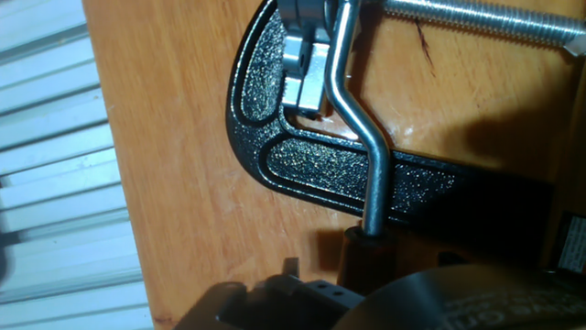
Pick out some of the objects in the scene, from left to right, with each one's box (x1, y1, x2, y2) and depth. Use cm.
- black metal clamp: [226, 0, 553, 263]; 23.5 cm
- metal crank handle: [325, 0, 391, 236]; 21.7 cm

